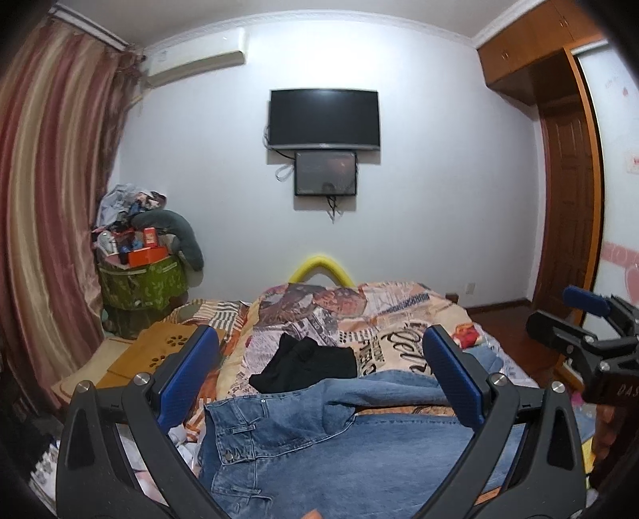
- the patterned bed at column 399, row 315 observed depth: 0.82 m
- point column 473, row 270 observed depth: 1.79 m
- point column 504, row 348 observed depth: 1.31 m
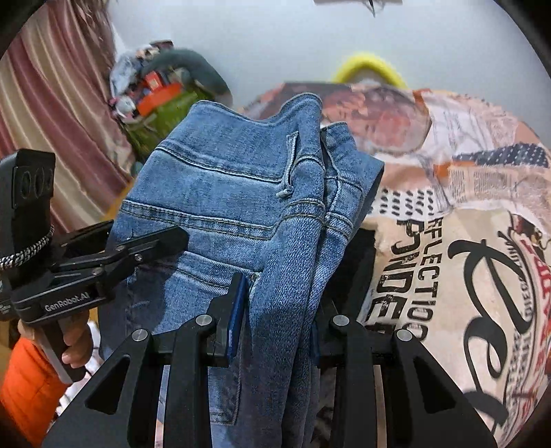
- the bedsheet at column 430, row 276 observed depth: 0.14 m
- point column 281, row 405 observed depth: 0.07 m
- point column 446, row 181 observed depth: 0.22 m
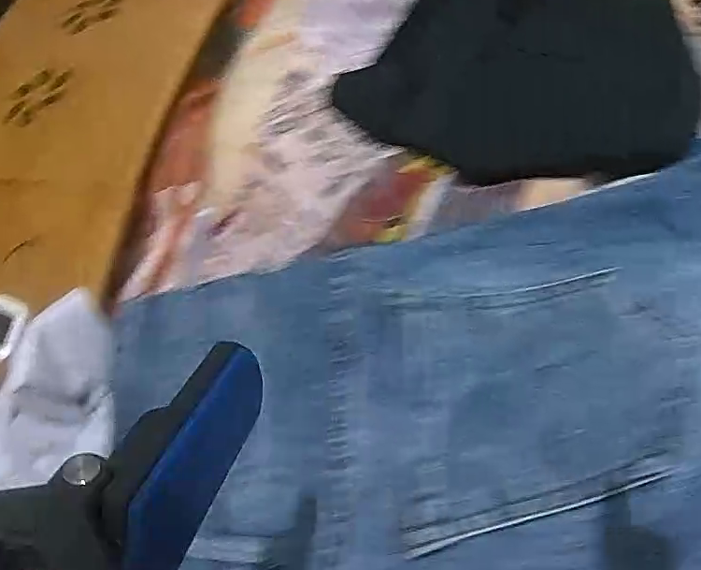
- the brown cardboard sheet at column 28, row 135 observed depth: 0.47 m
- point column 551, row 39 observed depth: 0.41 m
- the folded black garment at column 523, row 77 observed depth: 0.39 m
